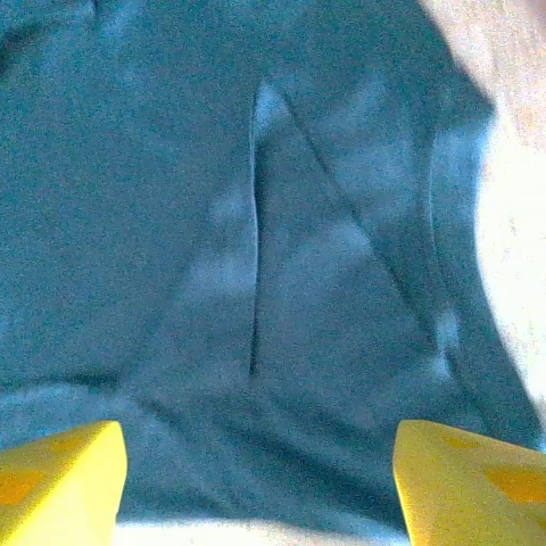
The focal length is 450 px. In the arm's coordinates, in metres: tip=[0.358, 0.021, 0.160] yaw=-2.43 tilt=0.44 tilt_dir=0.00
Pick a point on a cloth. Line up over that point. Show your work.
Cloth: at (183, 221)
Going straight down, the gripper lands at: (353, 294)
Offset right in the image ≈ -0.097 m
Offset up in the image ≈ 0.037 m
Image right, in the arm's axes = (cos(yaw), sin(yaw)) = (cos(-2.43), sin(-2.43)) = (-0.757, -0.653)
Image up, in the arm's axes = (-sin(yaw), cos(yaw)) = (0.653, -0.757)
Move = offset right × image right + offset up × image up = -0.097 × (-0.757, -0.653) + 0.037 × (0.653, -0.757) = (0.098, 0.035) m
Goal = tip + move = (0.358, 0.021) + (0.098, 0.035) = (0.456, 0.056) m
Length of the move = √(0.098² + 0.035²) = 0.104 m
Lined up to begin with (within 0.02 m)? 0.104 ≥ 0.02, so no
